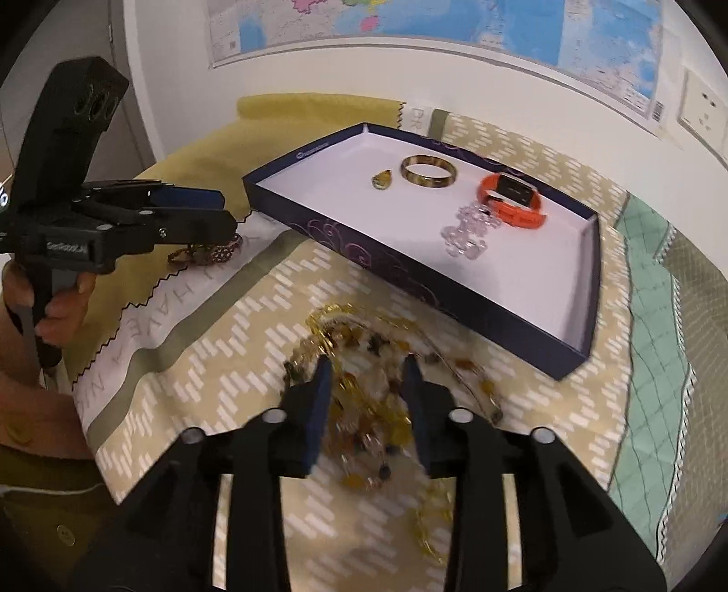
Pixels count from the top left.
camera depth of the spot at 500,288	0.180m
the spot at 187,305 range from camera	0.174m
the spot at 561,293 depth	0.176m
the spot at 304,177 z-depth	0.271m
